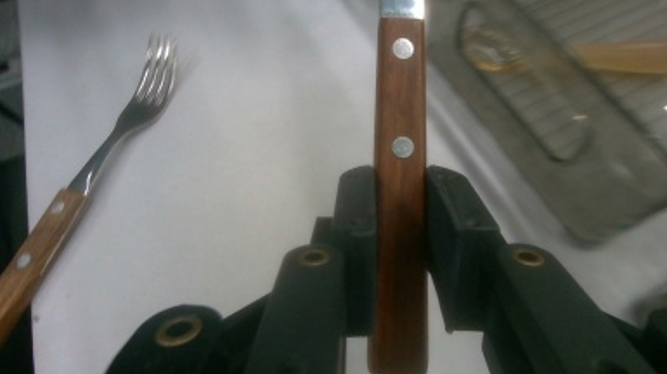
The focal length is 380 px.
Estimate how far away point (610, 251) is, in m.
0.177
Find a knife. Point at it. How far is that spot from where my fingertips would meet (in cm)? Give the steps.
Where the fingertips would meet: at (396, 193), depth ≈ 11.2 cm
Knife: at (399, 179), depth ≈ 8.9 cm
Forward = object depth − fingertip depth = 8.9 − 11.2 = -2.3 cm
Right of the fingertips ≈ -0.1 cm
Down from the fingertips ≈ -0.5 cm
Straight-line distance = √(forward² + right² + down²) = √((-2.3)² + (-0.1)² + (-0.5)²) = 2.4 cm
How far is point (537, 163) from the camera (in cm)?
17.6
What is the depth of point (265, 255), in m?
0.182
